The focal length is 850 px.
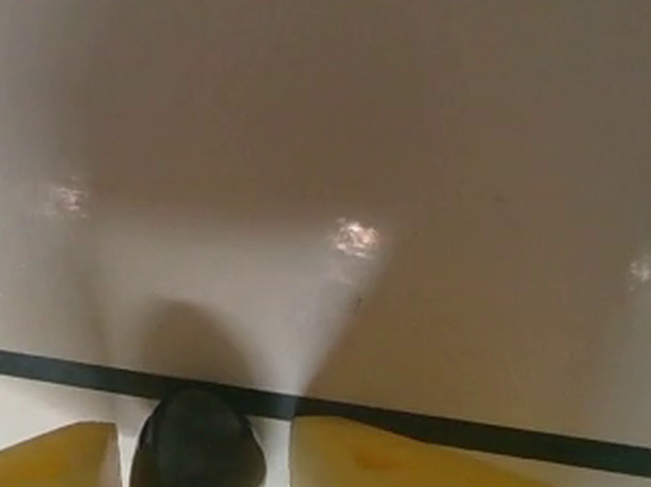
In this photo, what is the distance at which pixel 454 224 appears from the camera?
7.6cm

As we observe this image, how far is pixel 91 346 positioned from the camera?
0.300ft

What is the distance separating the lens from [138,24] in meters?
0.068

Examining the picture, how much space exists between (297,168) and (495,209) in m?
0.017

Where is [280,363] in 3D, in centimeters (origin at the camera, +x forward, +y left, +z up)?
(8.9, 0.5, -1.2)

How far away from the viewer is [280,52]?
0.068 metres

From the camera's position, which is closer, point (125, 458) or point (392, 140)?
point (392, 140)

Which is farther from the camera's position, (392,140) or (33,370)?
(33,370)

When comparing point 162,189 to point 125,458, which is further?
point 125,458

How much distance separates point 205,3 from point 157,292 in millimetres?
32

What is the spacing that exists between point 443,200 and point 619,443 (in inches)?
1.23

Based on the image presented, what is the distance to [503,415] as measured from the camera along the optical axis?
0.088 meters

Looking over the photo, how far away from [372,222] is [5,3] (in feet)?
0.123

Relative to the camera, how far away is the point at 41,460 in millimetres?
79

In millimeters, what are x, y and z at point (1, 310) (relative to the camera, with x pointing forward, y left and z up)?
(90, 36, -8)

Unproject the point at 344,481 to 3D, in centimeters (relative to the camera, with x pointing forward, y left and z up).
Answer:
(7.6, -0.1, -2.0)

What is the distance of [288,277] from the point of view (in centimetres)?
8.2

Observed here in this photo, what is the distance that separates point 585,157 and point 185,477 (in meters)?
0.048

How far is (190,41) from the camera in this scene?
0.225 ft

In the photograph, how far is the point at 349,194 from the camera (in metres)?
0.075
